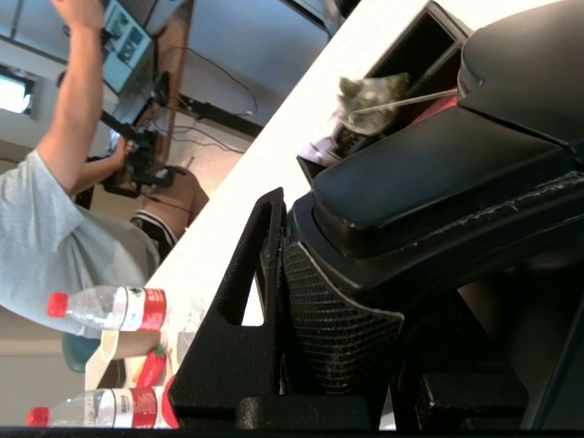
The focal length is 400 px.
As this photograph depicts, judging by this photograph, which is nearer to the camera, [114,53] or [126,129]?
[126,129]

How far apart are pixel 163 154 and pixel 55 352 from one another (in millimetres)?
1349

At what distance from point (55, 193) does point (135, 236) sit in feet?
0.950

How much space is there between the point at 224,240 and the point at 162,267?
0.768ft

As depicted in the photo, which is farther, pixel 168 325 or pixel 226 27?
pixel 226 27

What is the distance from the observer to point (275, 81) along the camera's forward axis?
1883 millimetres

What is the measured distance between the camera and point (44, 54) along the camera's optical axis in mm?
1496

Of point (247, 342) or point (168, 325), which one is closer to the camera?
point (247, 342)

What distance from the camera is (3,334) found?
1.810 metres

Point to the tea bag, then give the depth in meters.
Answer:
[368,103], 0.285 meters

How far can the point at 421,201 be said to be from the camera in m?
0.073

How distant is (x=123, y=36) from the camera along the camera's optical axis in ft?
4.260

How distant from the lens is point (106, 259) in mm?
1034

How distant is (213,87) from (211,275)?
4.135 ft

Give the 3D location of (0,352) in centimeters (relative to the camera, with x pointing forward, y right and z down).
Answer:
(172.7, -129.4, 59.2)

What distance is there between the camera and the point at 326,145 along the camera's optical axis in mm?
347

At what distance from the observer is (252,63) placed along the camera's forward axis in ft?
5.857

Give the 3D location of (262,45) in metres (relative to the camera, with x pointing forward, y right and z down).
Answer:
(1.722, -0.129, -0.755)
